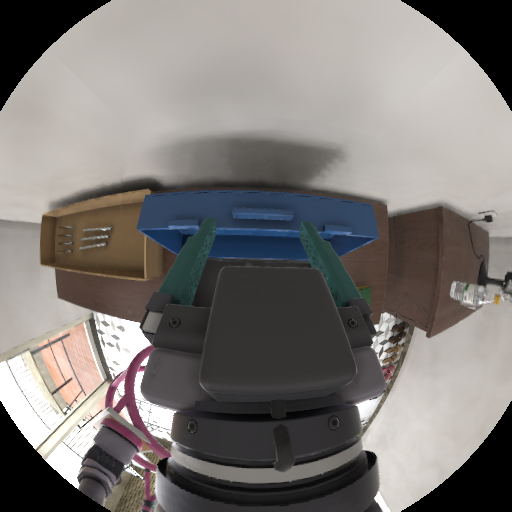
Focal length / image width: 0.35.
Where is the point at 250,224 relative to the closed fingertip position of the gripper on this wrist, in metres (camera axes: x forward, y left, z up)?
(0.039, 0.009, 0.009)

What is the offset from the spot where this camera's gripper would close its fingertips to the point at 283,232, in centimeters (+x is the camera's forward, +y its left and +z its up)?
(18.9, -5.4, 2.0)

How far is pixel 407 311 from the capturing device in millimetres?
498

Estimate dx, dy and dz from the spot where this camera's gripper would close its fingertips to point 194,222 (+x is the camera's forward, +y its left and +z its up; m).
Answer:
(0.029, 0.074, 0.011)

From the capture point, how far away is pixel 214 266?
46.1cm

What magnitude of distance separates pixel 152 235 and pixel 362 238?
0.33 meters

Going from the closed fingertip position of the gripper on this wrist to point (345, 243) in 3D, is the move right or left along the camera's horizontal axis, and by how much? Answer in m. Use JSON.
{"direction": "right", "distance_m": 0.168}

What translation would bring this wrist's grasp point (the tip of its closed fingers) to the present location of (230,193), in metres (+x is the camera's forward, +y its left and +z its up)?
(0.048, 0.035, 0.052)

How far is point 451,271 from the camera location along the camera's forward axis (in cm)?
34.2

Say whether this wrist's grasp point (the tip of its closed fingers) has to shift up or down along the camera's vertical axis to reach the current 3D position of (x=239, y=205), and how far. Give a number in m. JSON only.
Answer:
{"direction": "up", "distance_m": 0.034}

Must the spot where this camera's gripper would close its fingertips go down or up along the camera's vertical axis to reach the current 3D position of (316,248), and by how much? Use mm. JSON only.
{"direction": "down", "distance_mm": 22}

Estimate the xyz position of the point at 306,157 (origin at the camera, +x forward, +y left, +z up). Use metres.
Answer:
(0.297, -0.098, 0.191)

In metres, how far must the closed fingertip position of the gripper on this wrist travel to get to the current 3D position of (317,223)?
0.09

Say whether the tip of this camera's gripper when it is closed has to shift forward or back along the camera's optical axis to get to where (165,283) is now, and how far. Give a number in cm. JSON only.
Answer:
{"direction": "back", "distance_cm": 8.0}

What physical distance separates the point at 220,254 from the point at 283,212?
0.20 meters

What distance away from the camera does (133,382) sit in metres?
0.47

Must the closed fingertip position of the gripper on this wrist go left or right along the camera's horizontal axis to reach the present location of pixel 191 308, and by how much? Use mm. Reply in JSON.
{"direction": "left", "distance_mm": 27}

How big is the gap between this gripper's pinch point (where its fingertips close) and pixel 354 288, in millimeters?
105

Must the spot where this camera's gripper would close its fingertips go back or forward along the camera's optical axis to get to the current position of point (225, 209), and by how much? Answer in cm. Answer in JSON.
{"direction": "forward", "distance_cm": 4.3}

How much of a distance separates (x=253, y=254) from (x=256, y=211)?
18.0 cm
